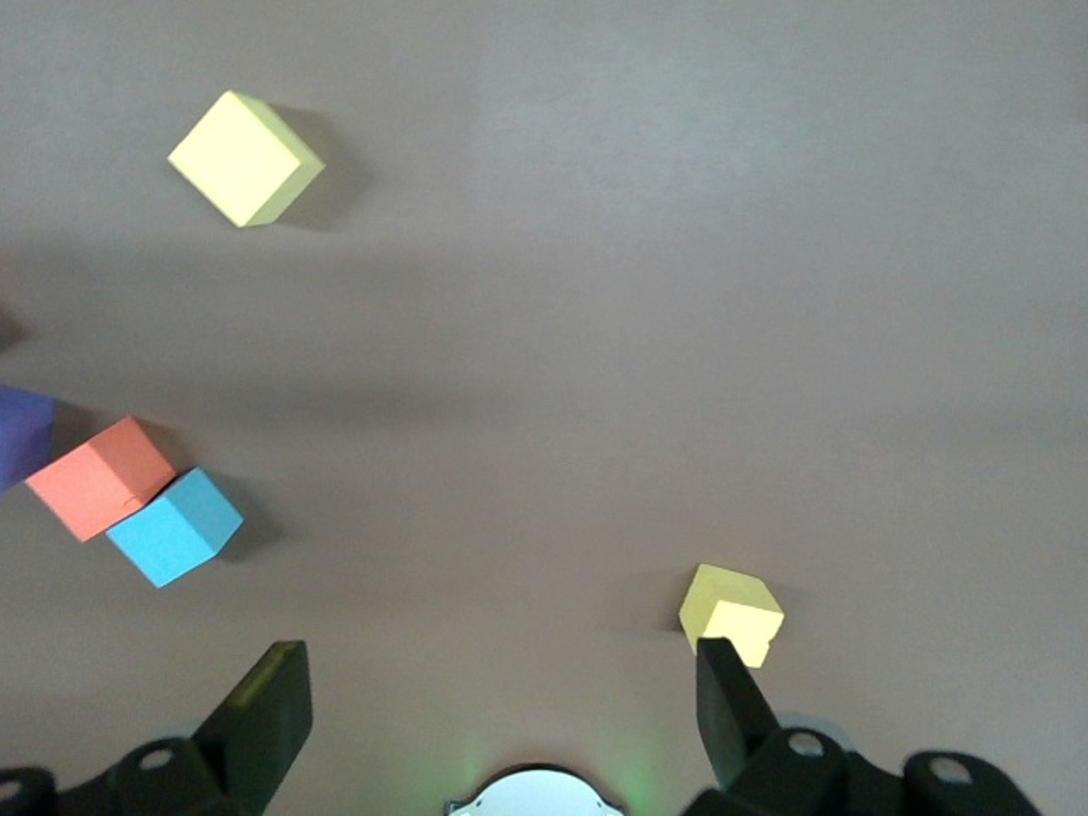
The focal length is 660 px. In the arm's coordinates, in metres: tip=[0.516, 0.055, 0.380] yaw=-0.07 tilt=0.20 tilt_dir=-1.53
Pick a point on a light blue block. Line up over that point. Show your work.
Light blue block: pixel (187, 526)
Spot straight below the gripper: (517, 336)
Error right in the picture ≈ -0.259 m
Error up in the picture ≈ -0.130 m
Picture right, in the arm's axes = (cos(yaw), sin(yaw)) = (cos(-0.07), sin(-0.07)) = (0.998, -0.070)
Picture up, in the arm's axes = (-sin(yaw), cos(yaw)) = (0.070, 0.998)
Move = error right × picture right + error up × picture up = -0.259 × (0.998, -0.070) + (-0.130) × (0.070, 0.998) = (-0.268, -0.112) m
New position = tip + move = (0.516, 0.055) + (-0.268, -0.112) = (0.248, -0.057) m
Length of the move = √((-0.268)² + (-0.112)²) = 0.290 m
Lined up before moving (within 0.02 m)? 0.290 ≥ 0.02, so no
